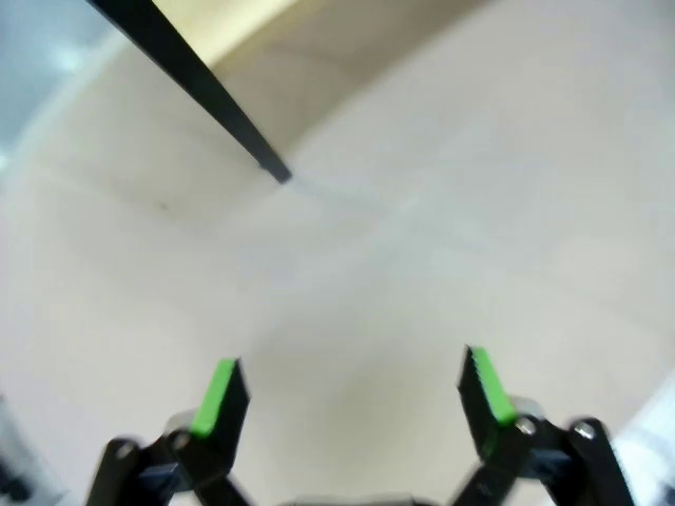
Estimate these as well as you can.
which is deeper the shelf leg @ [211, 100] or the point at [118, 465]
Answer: the shelf leg @ [211, 100]
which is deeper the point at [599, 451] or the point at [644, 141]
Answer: the point at [644, 141]
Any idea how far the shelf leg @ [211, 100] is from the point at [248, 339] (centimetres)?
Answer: 19.6 cm
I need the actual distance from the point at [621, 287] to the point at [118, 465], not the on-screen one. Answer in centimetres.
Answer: 36.0 cm
